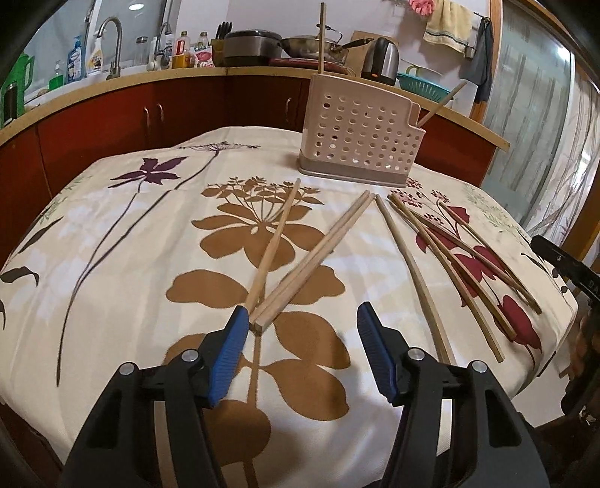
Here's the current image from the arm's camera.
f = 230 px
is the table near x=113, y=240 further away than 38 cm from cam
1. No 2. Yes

1

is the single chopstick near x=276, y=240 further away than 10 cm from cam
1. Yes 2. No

1

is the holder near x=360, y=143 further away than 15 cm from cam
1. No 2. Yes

2

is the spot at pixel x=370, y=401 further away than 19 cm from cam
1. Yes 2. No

2

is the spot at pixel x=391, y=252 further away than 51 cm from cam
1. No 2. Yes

1

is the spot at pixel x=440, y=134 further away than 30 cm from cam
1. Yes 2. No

1

